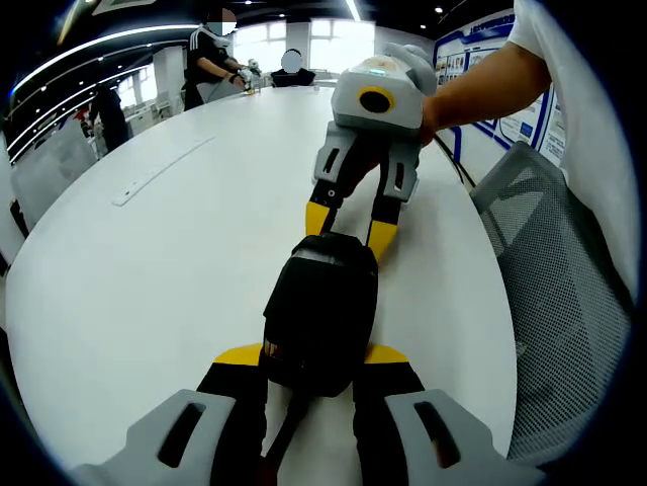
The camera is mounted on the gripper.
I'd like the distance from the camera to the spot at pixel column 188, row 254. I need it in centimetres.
19.0 cm
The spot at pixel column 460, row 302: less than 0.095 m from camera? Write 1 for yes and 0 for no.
0
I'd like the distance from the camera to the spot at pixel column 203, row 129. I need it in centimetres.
51.3 cm
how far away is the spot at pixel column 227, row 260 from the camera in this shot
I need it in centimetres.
19.0 cm
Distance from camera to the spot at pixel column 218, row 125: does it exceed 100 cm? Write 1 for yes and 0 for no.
0
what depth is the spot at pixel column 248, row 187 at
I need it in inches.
10.8 in
